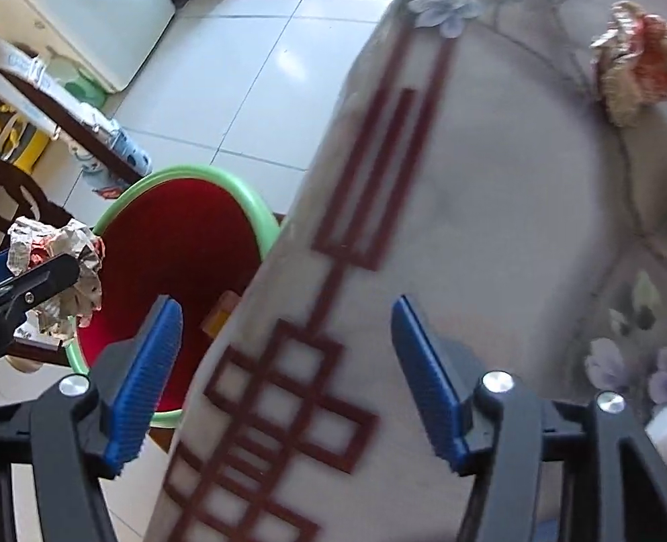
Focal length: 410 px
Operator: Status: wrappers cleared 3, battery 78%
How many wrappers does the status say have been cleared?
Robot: The status says 3 wrappers have been cleared.
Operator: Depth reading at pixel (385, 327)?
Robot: 22.0 centimetres or so.
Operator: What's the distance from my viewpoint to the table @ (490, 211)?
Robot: About 22.1 centimetres from the camera.
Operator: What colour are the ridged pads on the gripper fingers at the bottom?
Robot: The ridged pads are blue.
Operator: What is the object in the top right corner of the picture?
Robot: A crumpled foil-like wrapper
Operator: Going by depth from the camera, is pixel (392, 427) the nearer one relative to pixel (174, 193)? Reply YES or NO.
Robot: YES
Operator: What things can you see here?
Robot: I can see a table with a patterned cover, a round bin, crumpled foil-like wrappers, a tiled floor and parts of grippers.
